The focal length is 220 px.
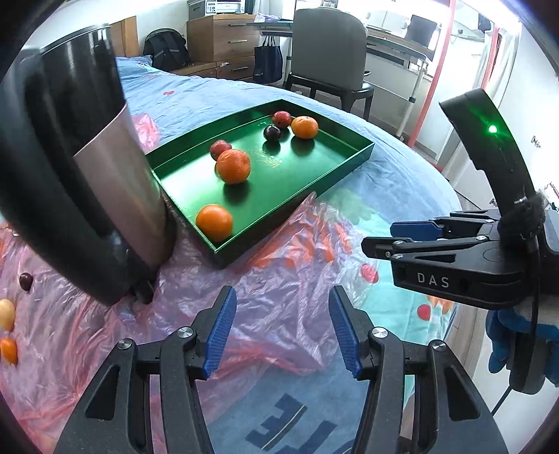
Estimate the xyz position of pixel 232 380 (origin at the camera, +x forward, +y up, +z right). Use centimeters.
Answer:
(14.1, -11.7, -3.9)

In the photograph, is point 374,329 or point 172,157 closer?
point 374,329

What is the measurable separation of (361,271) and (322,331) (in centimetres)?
7.4

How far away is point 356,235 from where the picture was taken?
0.752ft

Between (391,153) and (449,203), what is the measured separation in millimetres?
137

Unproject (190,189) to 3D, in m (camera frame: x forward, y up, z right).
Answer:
(0.261, 0.061, -0.119)

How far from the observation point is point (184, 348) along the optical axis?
6.6 centimetres

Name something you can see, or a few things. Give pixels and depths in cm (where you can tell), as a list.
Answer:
- dark cherry (25, 280)
- pink plastic sheet (287, 279): 18.4 cm

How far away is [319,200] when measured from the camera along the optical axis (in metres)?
0.248

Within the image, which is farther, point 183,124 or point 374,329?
point 183,124

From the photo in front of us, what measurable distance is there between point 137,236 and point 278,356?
155 millimetres

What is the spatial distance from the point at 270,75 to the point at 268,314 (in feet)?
5.868

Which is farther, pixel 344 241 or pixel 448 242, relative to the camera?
pixel 344 241

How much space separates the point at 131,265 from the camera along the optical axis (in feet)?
0.509

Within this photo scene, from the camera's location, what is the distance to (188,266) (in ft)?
0.641

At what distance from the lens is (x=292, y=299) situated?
0.176m

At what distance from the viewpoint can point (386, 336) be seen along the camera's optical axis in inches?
2.74

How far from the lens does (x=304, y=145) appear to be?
0.328m
